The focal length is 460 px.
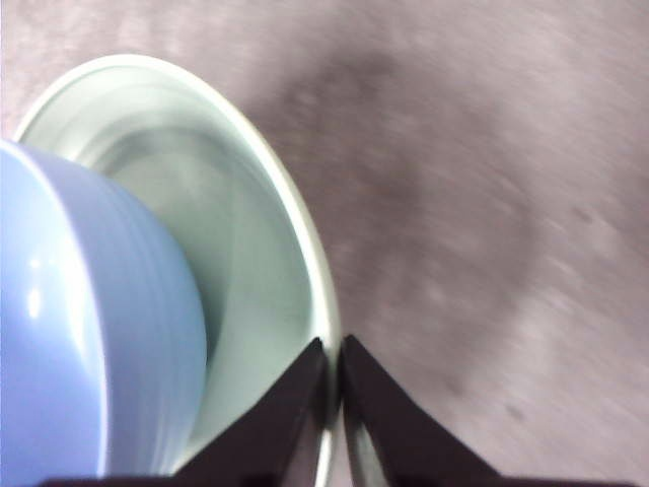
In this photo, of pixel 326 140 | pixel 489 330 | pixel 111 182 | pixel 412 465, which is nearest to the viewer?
pixel 412 465

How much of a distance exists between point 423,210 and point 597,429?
109 millimetres

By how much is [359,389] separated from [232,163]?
0.095 meters

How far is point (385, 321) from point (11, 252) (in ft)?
0.510

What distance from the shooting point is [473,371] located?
19.1 cm

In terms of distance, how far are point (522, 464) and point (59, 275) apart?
193 millimetres

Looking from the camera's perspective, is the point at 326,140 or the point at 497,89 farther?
the point at 326,140

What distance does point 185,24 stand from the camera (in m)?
0.326

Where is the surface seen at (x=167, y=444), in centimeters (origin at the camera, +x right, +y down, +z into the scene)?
(-4.7, 5.7, 13.0)

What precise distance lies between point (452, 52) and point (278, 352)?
16.1 centimetres

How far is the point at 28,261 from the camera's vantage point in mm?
178

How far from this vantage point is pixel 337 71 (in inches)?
9.87

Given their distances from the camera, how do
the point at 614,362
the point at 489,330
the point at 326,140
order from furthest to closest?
1. the point at 326,140
2. the point at 489,330
3. the point at 614,362

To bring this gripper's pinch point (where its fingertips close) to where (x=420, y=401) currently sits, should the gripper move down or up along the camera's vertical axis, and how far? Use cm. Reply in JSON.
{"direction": "down", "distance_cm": 4.0}

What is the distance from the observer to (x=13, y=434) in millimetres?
160

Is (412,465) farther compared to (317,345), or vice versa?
(317,345)

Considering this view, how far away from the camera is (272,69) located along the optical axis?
0.904ft

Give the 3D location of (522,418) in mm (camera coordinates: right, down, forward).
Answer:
(74, 69, 179)

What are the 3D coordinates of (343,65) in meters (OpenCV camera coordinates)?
(0.006, -0.096, 0.249)

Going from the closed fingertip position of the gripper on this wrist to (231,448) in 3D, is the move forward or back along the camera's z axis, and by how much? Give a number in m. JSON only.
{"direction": "back", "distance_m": 0.051}

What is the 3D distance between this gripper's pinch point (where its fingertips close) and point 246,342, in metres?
0.047

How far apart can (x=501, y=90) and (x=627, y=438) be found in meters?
0.145

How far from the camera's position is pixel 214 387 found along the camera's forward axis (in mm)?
166

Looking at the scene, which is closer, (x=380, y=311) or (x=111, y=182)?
(x=111, y=182)

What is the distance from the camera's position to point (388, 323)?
8.41 inches

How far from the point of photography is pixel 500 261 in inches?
7.56

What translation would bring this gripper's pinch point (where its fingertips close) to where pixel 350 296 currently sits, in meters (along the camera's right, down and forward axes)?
(0.008, -0.003, 0.103)
